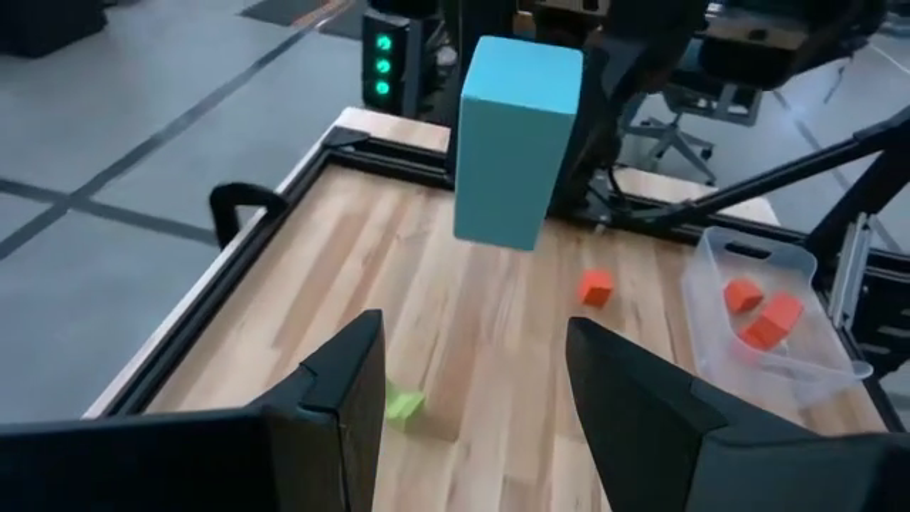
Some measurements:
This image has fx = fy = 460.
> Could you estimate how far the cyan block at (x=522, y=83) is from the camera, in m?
0.120 meters
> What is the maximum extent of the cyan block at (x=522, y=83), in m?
0.065 meters
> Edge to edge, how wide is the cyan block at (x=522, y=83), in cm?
2.9 centimeters
